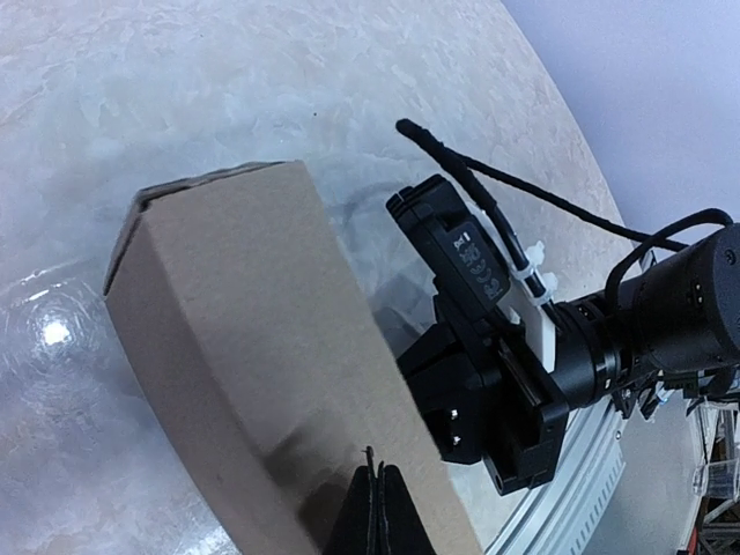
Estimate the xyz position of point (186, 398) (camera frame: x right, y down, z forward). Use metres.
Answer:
(-0.054, 0.035, 0.109)

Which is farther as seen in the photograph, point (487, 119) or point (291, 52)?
point (487, 119)

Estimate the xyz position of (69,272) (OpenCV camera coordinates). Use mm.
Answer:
(-133, -3, 147)

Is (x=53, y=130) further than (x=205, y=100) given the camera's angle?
No

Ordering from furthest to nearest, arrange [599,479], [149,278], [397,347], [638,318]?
[599,479]
[397,347]
[638,318]
[149,278]

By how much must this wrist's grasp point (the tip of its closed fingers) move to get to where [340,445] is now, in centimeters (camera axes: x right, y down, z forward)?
(-0.9, -0.7, 0.5)

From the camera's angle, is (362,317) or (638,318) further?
(638,318)

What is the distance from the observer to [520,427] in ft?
0.511

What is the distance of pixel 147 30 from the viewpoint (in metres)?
0.187

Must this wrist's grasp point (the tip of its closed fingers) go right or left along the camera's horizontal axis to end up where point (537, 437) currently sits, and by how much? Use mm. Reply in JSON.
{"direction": "right", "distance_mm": 66}

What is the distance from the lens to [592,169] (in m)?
0.476

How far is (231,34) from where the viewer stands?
21.9 centimetres

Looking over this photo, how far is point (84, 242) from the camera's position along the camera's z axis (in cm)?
15.4

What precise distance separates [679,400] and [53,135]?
81.9 cm

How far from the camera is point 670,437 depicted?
47.8 cm

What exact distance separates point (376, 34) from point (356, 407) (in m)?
0.302

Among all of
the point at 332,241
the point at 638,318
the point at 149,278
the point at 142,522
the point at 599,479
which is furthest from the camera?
the point at 599,479

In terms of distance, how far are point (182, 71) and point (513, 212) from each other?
0.278 meters

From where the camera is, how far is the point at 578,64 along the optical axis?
497 millimetres

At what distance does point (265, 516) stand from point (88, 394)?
0.099m

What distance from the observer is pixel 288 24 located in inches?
9.69

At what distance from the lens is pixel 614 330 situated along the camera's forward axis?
0.580 ft

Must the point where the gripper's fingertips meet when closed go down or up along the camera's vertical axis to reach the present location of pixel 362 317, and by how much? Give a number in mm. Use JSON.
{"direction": "up", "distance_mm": 40}

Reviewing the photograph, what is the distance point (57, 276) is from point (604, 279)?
1.612ft

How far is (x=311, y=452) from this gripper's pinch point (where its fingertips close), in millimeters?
18

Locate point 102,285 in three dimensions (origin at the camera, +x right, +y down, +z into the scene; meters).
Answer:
(-0.120, 0.003, 0.155)

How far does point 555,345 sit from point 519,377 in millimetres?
27
